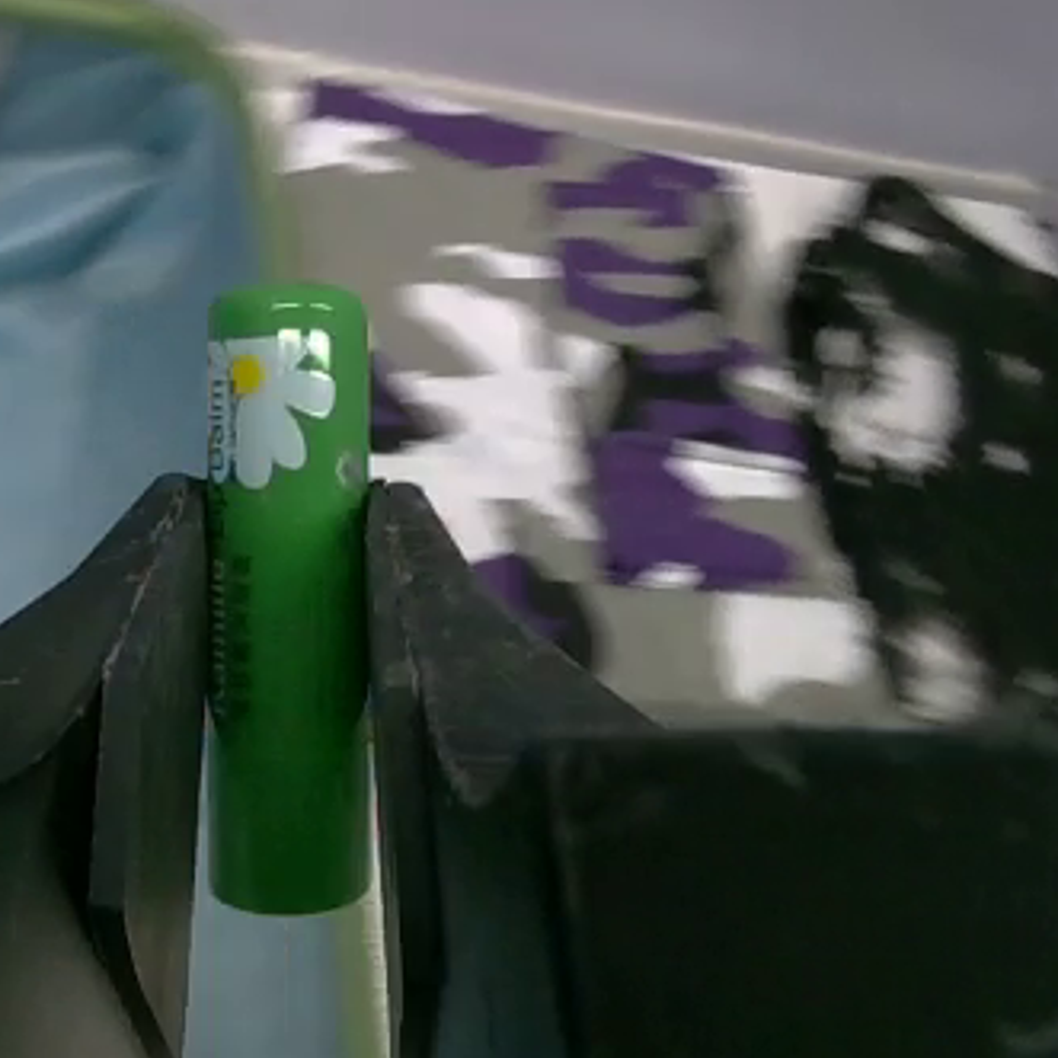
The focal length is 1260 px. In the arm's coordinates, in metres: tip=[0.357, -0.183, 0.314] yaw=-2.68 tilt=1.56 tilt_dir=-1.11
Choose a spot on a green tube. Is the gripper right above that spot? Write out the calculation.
Green tube: at (286, 612)
Spot straight below the gripper: (295, 508)
Offset right in the image ~ -0.003 m
Offset up in the image ~ -0.017 m
Image right, in the arm's axes = (cos(yaw), sin(yaw)) = (cos(-2.68), sin(-2.68)) = (-0.895, -0.445)
Image up, in the arm's axes = (-sin(yaw), cos(yaw)) = (0.445, -0.895)
Move = offset right * image right + offset up * image up = -0.003 * (-0.895, -0.445) + (-0.017) * (0.445, -0.895) = (-0.005, 0.017) m
New position = tip + move = (0.357, -0.183) + (-0.005, 0.017) = (0.352, -0.166) m
Distance to move = sqrt((-0.005)**2 + 0.017**2) = 0.018 m
Lined up (within 0.02 m)? 0.018 < 0.02, so yes
